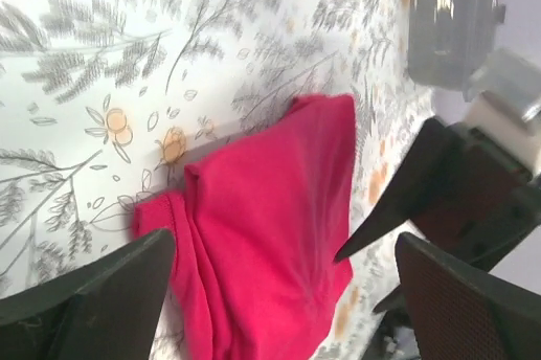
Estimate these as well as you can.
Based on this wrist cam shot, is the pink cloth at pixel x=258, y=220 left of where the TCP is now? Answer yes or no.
Yes
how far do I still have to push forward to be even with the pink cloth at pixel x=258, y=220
6.3 cm
